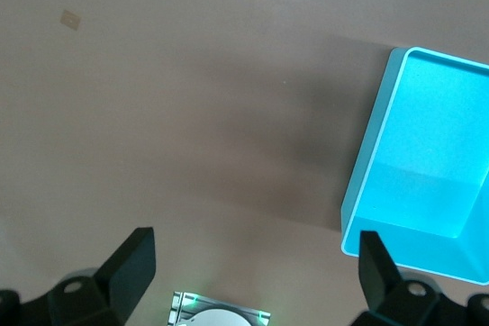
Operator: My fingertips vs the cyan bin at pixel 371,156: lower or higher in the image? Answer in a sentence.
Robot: The fingertips are lower in the image.
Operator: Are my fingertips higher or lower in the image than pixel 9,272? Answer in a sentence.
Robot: The fingertips are higher in the image.
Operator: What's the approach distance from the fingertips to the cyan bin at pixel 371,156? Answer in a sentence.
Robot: To be level with the cyan bin at pixel 371,156, the gripper must still advance 30.4 cm.
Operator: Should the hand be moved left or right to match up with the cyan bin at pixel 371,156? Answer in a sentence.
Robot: From the hand's current position, the cyan bin at pixel 371,156 is to the right.
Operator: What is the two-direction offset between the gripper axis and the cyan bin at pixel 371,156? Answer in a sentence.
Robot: Move the gripper 13.3 cm to the right and 3.5 cm down.
